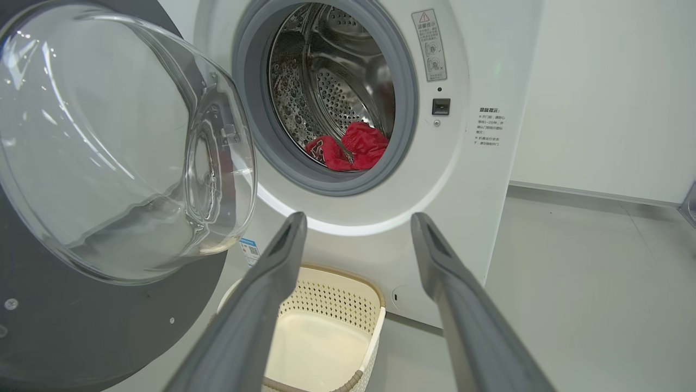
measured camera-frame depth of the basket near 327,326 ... 60.7 centimeters
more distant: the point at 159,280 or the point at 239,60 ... the point at 239,60
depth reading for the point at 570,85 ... 70.9 centimeters
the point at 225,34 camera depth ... 42.2 centimeters
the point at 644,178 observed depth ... 73.9 centimeters
